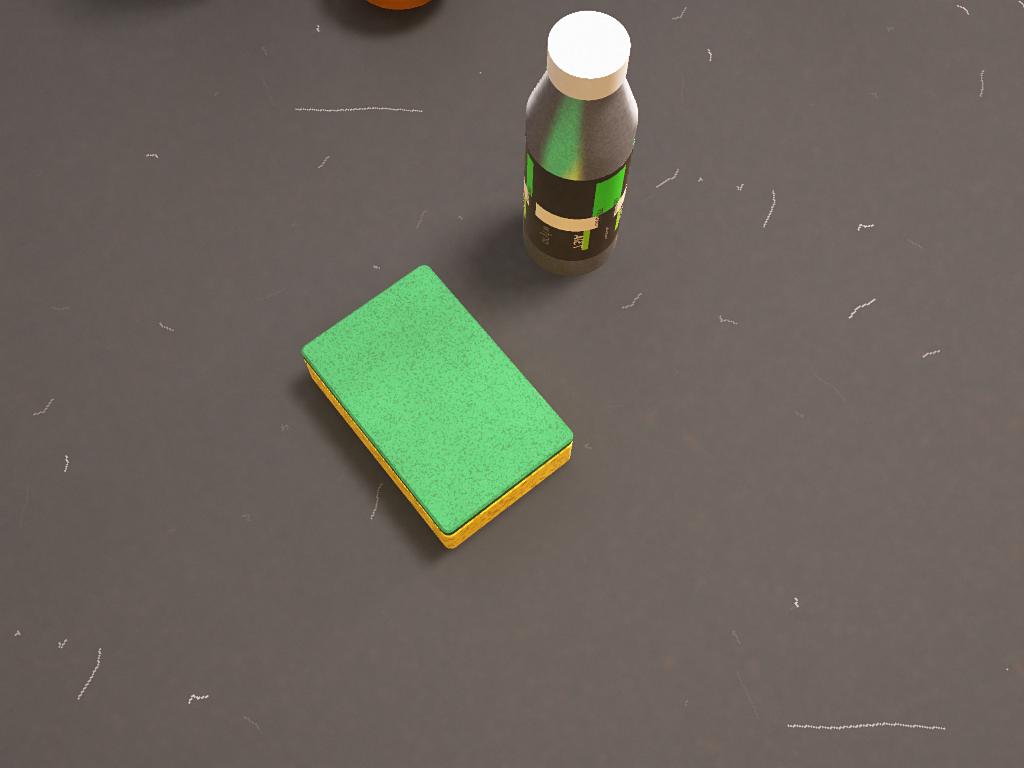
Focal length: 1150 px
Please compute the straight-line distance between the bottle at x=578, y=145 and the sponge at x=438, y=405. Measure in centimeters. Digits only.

12

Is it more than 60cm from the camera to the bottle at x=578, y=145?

nope

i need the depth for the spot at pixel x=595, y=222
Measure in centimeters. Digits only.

49

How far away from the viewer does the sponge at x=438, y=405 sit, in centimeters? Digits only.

48

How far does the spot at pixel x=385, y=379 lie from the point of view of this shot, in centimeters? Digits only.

49

